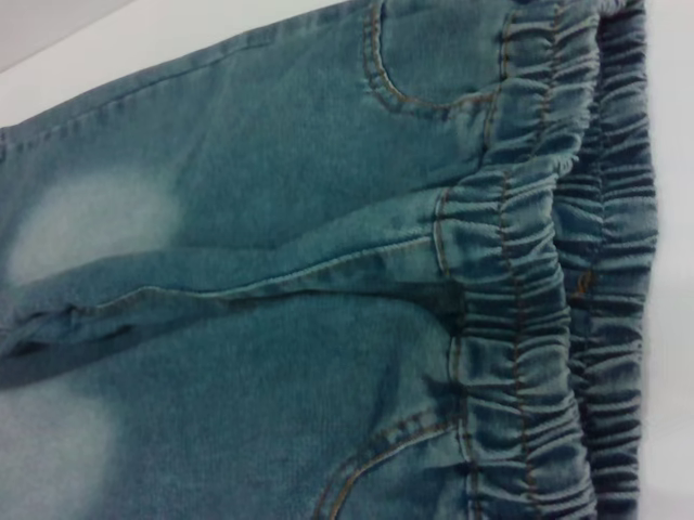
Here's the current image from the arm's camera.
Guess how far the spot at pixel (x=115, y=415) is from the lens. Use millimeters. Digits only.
364
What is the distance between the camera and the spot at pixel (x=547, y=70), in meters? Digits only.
0.270
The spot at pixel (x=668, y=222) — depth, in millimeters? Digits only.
240
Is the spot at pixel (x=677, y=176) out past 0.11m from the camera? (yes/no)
Yes
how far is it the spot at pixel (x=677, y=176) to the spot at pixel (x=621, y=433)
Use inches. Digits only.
3.8
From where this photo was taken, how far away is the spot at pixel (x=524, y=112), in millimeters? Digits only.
272
